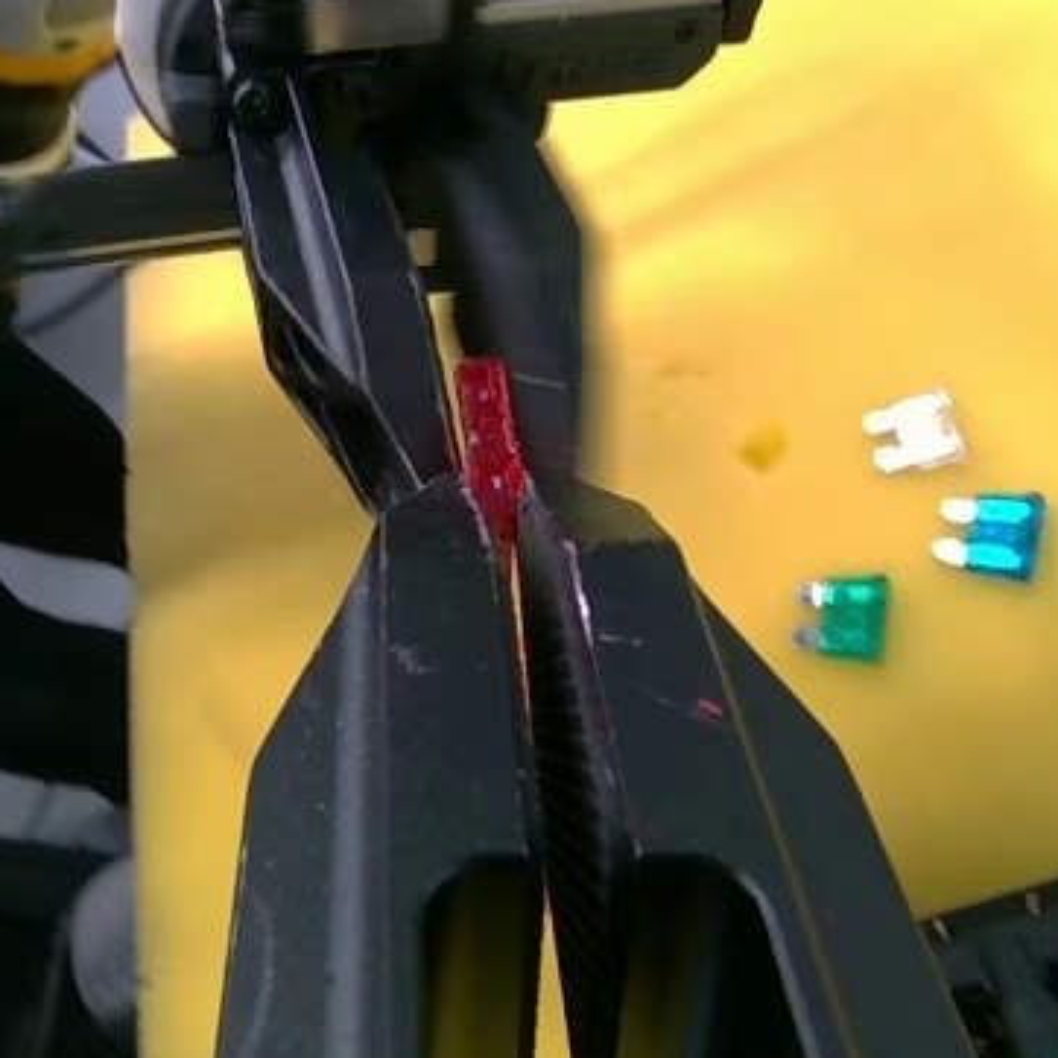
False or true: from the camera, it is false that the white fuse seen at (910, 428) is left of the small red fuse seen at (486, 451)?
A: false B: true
B: true
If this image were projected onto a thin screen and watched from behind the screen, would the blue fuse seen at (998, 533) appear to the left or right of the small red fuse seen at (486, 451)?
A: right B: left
B: left
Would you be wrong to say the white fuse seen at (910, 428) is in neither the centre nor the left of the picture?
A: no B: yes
A: no
